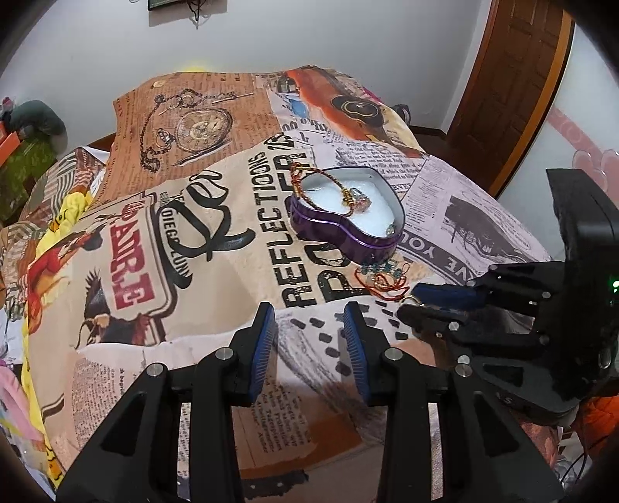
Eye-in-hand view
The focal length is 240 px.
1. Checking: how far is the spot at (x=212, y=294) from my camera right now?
6.6 inches
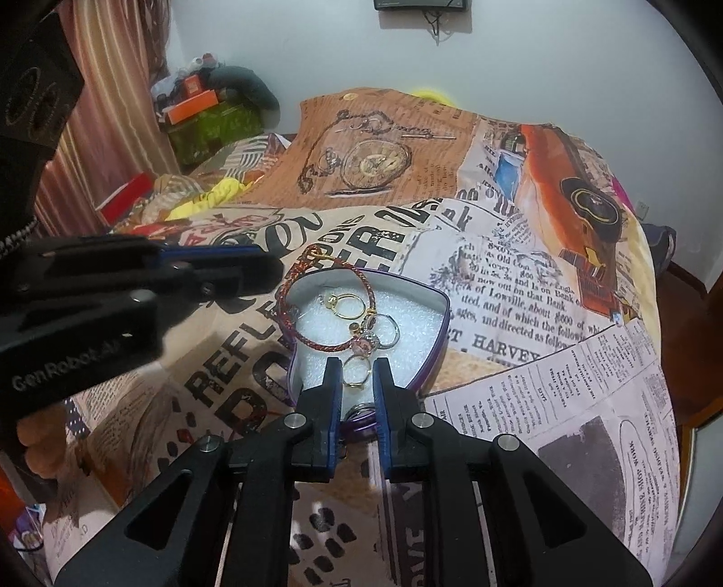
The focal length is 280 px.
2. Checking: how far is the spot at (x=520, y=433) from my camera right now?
4.7 inches
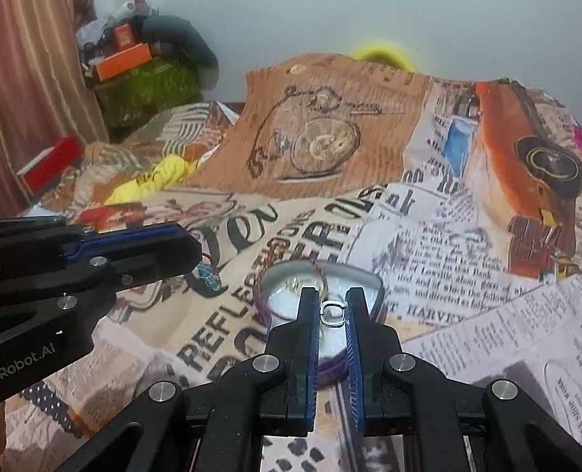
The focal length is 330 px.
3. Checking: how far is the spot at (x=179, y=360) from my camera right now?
9.2 inches
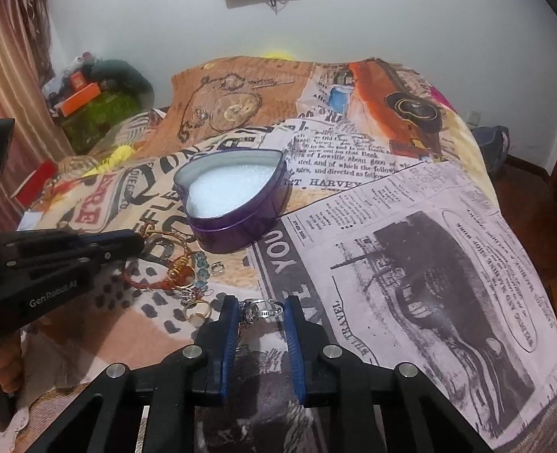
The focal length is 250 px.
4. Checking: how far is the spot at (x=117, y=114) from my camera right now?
50.6 inches
